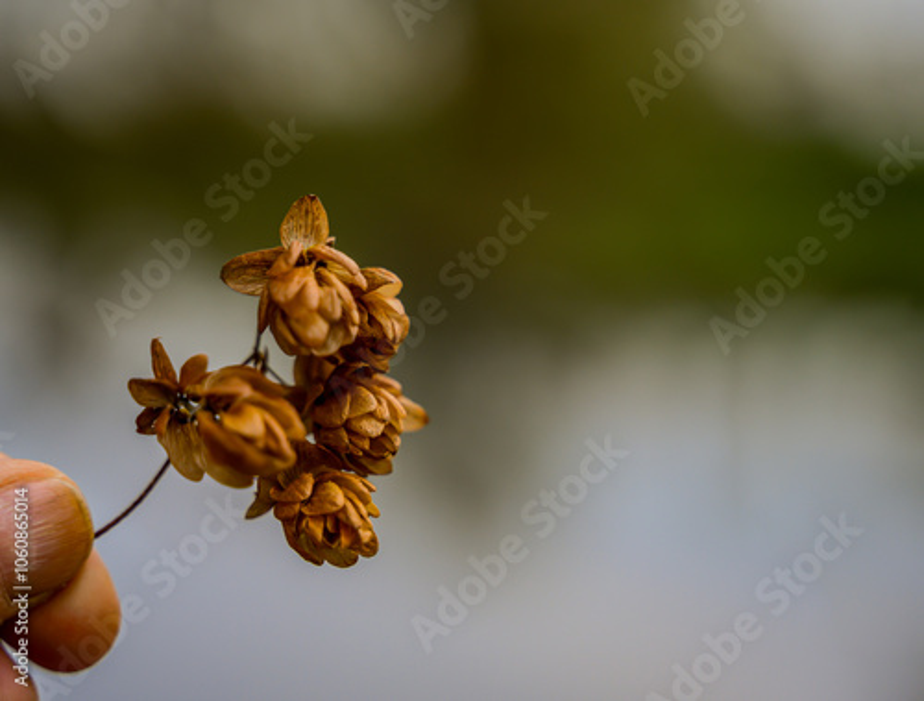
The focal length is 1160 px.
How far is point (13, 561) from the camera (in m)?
0.166
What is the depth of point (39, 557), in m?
0.168
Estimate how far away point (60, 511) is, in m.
0.170
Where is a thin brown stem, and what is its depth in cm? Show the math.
Position in the image: (133, 504)
Edges: (97, 539), (169, 459)
Apparent size = √((169 − 97)² + (539 − 459)²) = 108 px
Actual size ≈ 1.6 cm
Distance from the camera = focal length × actual size / apparent size = 1160 × 1.6 / 108 = 17.2 cm
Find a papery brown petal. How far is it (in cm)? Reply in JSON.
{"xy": [250, 270], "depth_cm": 17.4}
